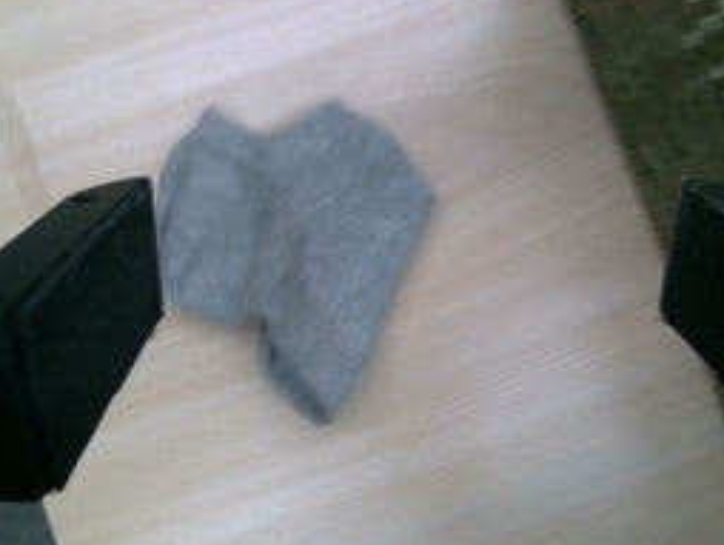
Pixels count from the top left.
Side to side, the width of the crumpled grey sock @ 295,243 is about 9.2cm.
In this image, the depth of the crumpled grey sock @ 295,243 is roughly 21.1cm.
